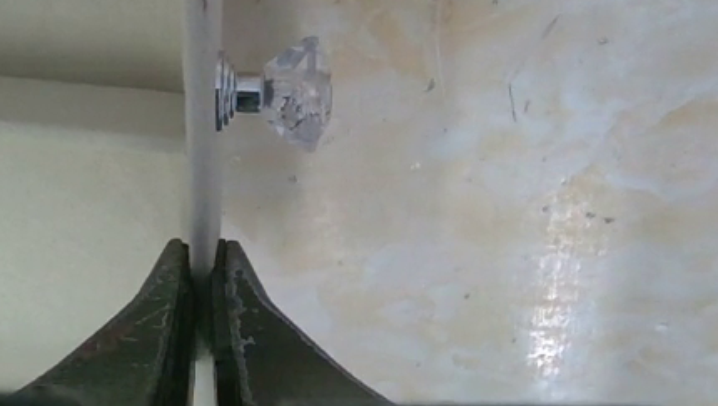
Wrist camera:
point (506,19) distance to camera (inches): 7
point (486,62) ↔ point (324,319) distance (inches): 4
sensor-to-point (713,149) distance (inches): 8
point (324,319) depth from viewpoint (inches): 10
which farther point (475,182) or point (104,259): point (475,182)
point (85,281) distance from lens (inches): 7
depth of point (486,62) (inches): 8
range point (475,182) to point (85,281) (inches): 4
